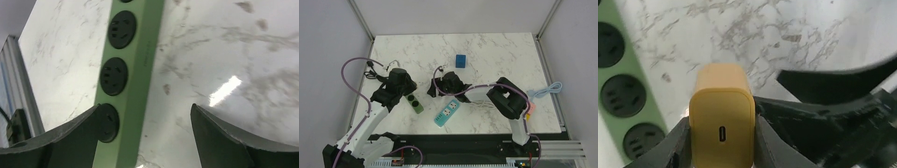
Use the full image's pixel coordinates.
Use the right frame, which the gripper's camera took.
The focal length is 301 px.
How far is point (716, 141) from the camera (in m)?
0.130
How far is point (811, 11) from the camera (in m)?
0.346
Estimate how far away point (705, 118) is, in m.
0.126
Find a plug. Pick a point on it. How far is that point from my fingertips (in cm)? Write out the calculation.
Where the fingertips would meet: at (723, 124), depth ≈ 14.9 cm
Plug: at (721, 143), depth ≈ 13.0 cm
Ahead = object depth - fingertip depth = 13.0 - 14.9 = -1.9 cm
Right of the fingertips ≈ -0.1 cm
Down from the fingertips ≈ 0.6 cm
Straight-line distance = √(ahead² + right² + down²) = √((-1.9)² + (-0.1)² + 0.6²) = 2.0 cm
